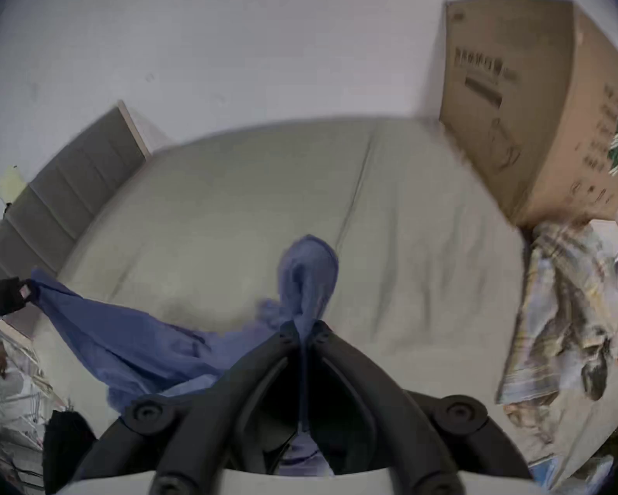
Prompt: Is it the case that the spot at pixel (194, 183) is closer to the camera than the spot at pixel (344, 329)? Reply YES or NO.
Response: NO

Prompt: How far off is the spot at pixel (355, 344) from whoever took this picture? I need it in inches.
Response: 11.6

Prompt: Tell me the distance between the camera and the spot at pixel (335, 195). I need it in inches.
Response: 19.4

